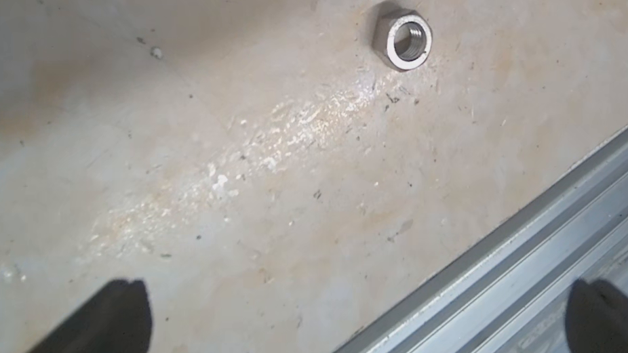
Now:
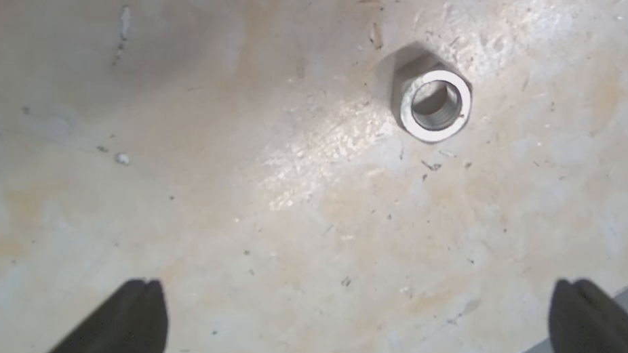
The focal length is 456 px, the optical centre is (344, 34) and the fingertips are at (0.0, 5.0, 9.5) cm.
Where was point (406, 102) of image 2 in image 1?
[391, 35]
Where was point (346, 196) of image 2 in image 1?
[329, 116]
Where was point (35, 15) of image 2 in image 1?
out of view
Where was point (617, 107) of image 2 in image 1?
[509, 73]
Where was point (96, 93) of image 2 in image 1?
out of view
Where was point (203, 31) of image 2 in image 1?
out of view
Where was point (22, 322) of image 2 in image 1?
[10, 212]
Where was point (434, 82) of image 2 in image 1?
[410, 23]
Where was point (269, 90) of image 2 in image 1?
[288, 14]
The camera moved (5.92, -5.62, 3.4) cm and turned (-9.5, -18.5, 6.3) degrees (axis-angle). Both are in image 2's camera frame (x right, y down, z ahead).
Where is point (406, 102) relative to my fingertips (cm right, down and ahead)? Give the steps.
Match in image 1: (391, 35)
Lens distortion: small
With the camera's turn undone = (391, 35) rotated by (9.5, 18.5, -6.3) degrees = (548, -60)
Disparity in y = -60 - 102 = -162 px
Pixels from centre = -60 - 34 = -94 px
Depth = (focal length * move down - pixels from centre * move ahead) / disparity = (456 * (-5.62) - (-94) * 3.4) / (-162) = (-2562.72 - (-319.6)) / (-162) = -2243.12 / (-162) = 13.8 cm
Right of the camera: about 1.9 cm
Down from the camera: about 1.9 cm
From the fingertips = (right, down, depth) - fingertips = (1.9, 1.9, 13.8) - (0.0, 5.0, 9.5) = (1.9, -3.1, 4.3) cm
Between the fingers? no
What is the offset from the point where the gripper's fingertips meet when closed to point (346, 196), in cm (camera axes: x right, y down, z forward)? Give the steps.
Match in image 1: (329, 116)
Lens distortion: small
With the camera's turn undone = (329, 116) rotated by (9.5, 18.5, -6.3) degrees = (484, 34)
Disparity in y = 34 - 196 = -162 px
Pixels from centre = 34 - 34 = 0 px
Depth = (focal length * move down - pixels from centre * move ahead) / disparity = (456 * (-5.62) - 0 * 3.4) / (-162) = (-2562.72 - 0) / (-162) = -2562.72 / (-162) = 15.8 cm
Right of the camera: about 0.1 cm
Down from the camera: about 5.2 cm
From the fingertips = (right, down, depth) - fingertips = (0.1, 5.2, 15.8) - (0.0, 5.0, 9.5) = (0.1, 0.2, 6.3) cm
Between the fingers? no
